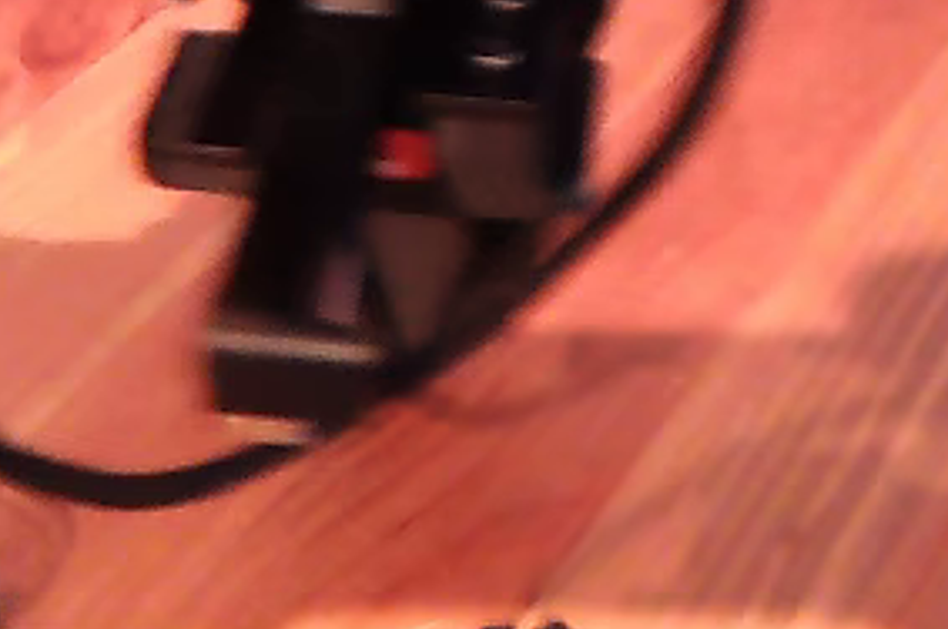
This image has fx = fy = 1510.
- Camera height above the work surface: 23 cm.
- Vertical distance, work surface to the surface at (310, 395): 10 cm.
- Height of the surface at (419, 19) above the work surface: 10 cm.
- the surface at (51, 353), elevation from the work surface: 0 cm.
